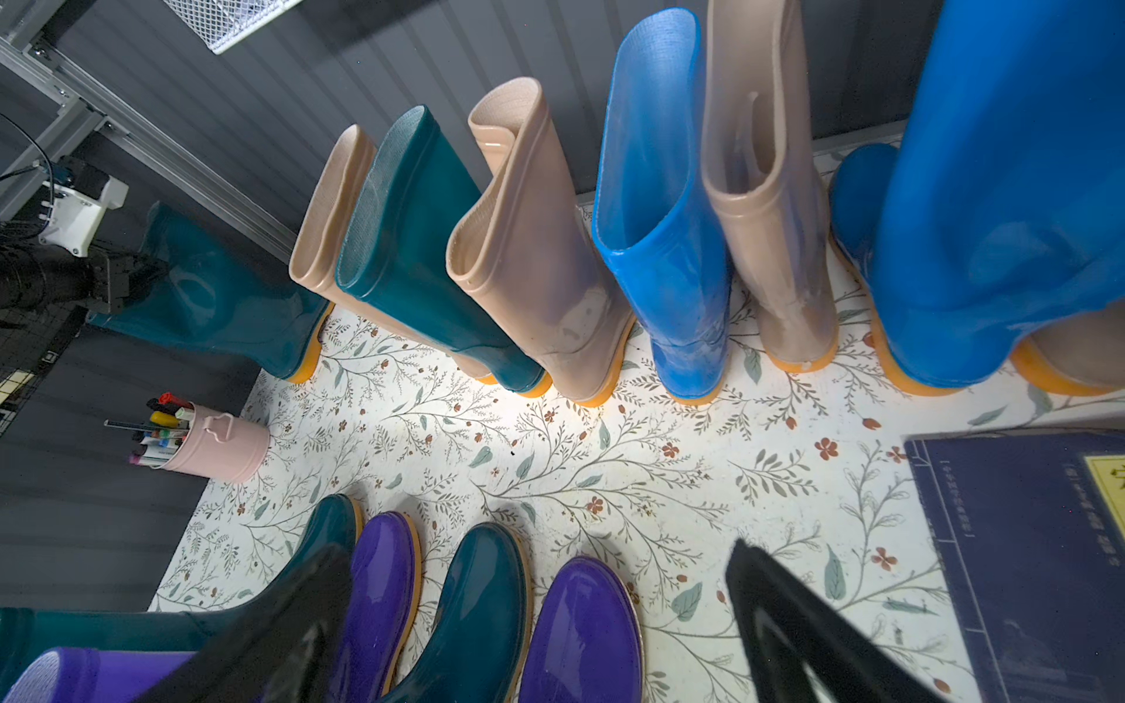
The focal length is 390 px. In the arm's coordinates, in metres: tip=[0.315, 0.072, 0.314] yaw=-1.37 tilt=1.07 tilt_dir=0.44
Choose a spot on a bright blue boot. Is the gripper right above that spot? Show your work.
Bright blue boot: pixel (978, 223)
Going straight down, the gripper lands at: (691, 600)
Offset right in the image ≈ 0.206 m
Offset up in the image ≈ 0.168 m
Image right, in the arm's axes = (cos(yaw), sin(yaw)) = (cos(-1.37), sin(-1.37)) = (0.199, -0.980)
Image up, in the arm's axes = (-sin(yaw), cos(yaw)) = (0.980, 0.199)
Move = offset right × image right + offset up × image up = 0.206 × (0.199, -0.980) + 0.168 × (0.980, 0.199) = (0.206, -0.168) m
Goal = tip + move = (0.315, 0.072) + (0.206, -0.168) = (0.521, -0.096) m
Length of the move = √(0.206² + (-0.168)²) = 0.266 m
Lined up (within 0.02 m)? 0.266 ≥ 0.02, so no
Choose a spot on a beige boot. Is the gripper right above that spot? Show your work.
Beige boot: pixel (521, 257)
Going straight down, the gripper lands at: (691, 600)
Offset right in the image ≈ -0.045 m
Offset up in the image ≈ 0.168 m
Image right, in the arm's axes = (cos(yaw), sin(yaw)) = (cos(-1.37), sin(-1.37)) = (0.199, -0.980)
Image up, in the arm's axes = (-sin(yaw), cos(yaw)) = (0.980, 0.199)
Move = offset right × image right + offset up × image up = -0.045 × (0.199, -0.980) + 0.168 × (0.980, 0.199) = (0.156, 0.078) m
Goal = tip + move = (0.315, 0.072) + (0.156, 0.078) = (0.471, 0.150) m
Length of the move = √(0.156² + 0.078²) = 0.174 m
Lined up (within 0.02 m)? 0.174 ≥ 0.02, so no
